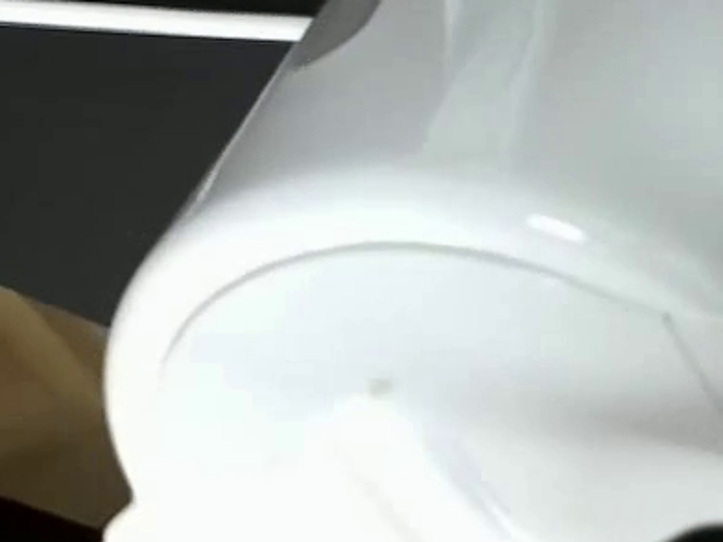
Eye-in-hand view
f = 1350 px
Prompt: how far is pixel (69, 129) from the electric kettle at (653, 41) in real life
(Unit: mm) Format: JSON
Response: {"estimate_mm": 268}

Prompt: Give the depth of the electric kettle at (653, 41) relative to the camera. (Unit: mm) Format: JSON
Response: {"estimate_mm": 199}

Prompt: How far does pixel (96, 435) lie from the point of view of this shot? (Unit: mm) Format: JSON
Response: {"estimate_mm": 1838}

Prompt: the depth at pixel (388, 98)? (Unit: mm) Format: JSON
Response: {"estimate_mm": 193}

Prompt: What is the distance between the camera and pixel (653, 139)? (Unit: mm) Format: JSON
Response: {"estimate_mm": 183}

